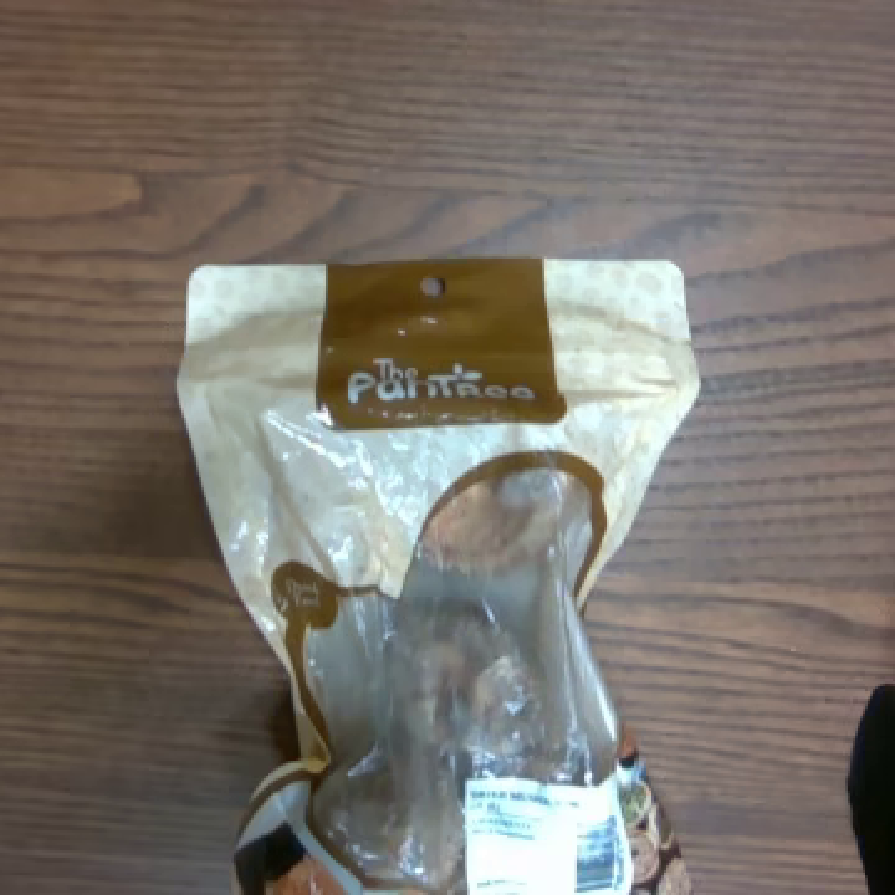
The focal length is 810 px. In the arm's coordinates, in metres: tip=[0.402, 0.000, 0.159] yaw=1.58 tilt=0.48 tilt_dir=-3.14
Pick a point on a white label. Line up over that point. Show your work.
White label: at (545, 831)
Going straight down, the gripper lands at: (383, 577)
Error right in the picture ≈ 0.047 m
Error up in the picture ≈ -0.072 m
Picture right, in the arm's axes = (cos(yaw), sin(yaw)) = (cos(1.58), sin(1.58)) = (-0.009, 1.000)
Picture up, in the arm's axes = (-sin(yaw), cos(yaw)) = (-1.000, -0.009)
Move = error right × picture right + error up × picture up = 0.047 × (-0.009, 1.000) + (-0.072) × (-1.000, -0.009) = (0.072, 0.048) m
Target = tip + move = (0.402, 0.000) + (0.072, 0.048) = (0.474, 0.048) m
Distance to move = √(0.072² + 0.048²) = 0.087 m
Lined up to begin with (within 0.02 m)? 0.087 ≥ 0.02, so no
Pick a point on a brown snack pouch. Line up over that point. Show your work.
Brown snack pouch: at (433, 401)
Going straight down, the gripper lands at: (383, 577)
Error right in the picture ≈ 0.013 m
Error up in the picture ≈ 0.050 m
Picture right, in the arm's axes = (cos(yaw), sin(yaw)) = (cos(1.58), sin(1.58)) = (-0.009, 1.000)
Picture up, in the arm's axes = (-sin(yaw), cos(yaw)) = (-1.000, -0.009)
Move = error right × picture right + error up × picture up = 0.013 × (-0.009, 1.000) + 0.050 × (-1.000, -0.009) = (-0.050, 0.013) m
Target = tip + move = (0.402, 0.000) + (-0.050, 0.013) = (0.352, 0.013) m
Distance to move = √((-0.050)² + 0.013²) = 0.052 m
Lined up to begin with (within 0.02 m)? 0.052 ≥ 0.02, so no
